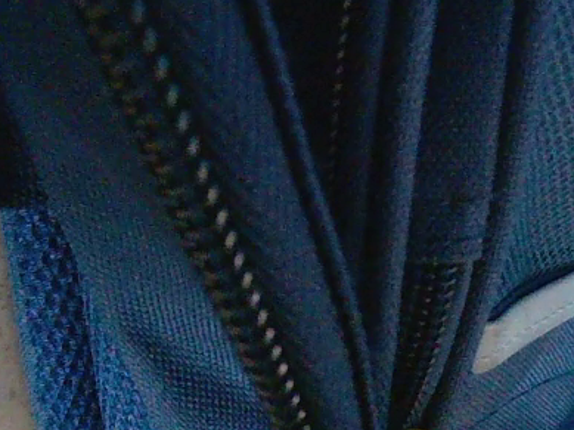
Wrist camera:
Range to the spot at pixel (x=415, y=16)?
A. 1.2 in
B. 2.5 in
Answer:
B
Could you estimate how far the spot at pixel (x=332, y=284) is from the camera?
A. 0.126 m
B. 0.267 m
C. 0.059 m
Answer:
C
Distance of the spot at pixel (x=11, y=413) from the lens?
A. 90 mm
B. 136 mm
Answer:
B
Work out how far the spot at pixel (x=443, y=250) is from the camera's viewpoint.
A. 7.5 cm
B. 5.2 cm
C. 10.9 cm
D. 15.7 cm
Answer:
A
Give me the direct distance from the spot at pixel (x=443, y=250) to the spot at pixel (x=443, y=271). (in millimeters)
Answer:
3 mm
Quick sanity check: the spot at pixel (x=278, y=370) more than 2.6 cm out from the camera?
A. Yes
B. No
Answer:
A
